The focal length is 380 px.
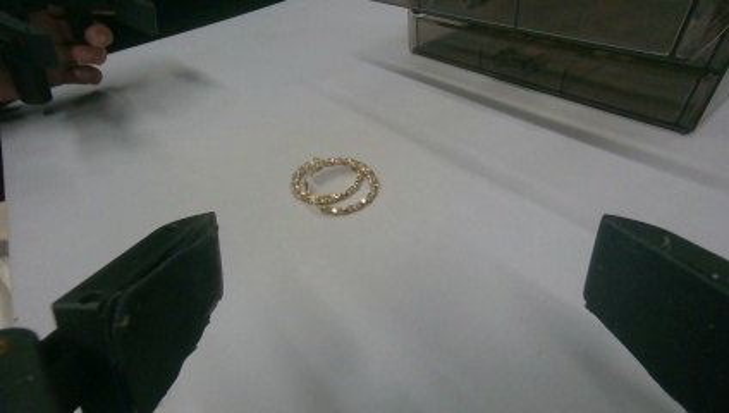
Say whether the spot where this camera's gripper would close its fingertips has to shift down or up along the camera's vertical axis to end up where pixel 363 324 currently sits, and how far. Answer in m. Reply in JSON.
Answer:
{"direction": "down", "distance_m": 0.043}

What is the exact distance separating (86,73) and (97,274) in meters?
0.379

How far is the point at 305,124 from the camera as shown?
0.286 metres

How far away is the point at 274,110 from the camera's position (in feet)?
1.012

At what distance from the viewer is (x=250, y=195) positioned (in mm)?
229

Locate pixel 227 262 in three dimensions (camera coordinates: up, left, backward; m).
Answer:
(-0.029, 0.069, -0.190)

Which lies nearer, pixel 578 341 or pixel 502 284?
pixel 578 341

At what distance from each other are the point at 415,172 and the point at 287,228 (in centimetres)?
8.3

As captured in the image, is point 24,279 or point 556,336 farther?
point 24,279

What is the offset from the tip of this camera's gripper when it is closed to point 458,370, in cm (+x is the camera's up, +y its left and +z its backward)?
(-5.4, -2.6, -2.5)

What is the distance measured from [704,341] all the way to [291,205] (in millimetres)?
185

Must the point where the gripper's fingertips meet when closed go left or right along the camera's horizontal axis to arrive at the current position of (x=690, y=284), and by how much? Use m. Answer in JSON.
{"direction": "right", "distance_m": 0.049}

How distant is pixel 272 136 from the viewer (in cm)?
27.7

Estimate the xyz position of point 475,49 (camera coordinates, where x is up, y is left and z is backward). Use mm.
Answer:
(131, -93, -310)

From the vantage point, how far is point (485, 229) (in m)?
0.187

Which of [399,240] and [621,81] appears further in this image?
[621,81]

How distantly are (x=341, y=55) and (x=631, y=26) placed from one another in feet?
0.893

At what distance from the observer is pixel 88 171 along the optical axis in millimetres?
271

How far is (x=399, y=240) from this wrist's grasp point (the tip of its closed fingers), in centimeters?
7.8

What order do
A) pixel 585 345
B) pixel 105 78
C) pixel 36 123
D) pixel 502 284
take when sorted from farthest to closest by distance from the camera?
pixel 105 78 → pixel 36 123 → pixel 502 284 → pixel 585 345

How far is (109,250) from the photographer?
20.6cm

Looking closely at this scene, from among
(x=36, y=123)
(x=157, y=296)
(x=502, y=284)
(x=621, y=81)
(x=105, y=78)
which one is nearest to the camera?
(x=157, y=296)

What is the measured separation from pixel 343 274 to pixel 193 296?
0.342ft

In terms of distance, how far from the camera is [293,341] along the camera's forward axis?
0.154 meters

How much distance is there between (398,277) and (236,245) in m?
0.089

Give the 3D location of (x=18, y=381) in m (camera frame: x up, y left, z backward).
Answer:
(-0.022, 0.044, -0.047)

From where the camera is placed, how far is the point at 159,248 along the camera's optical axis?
7.0cm
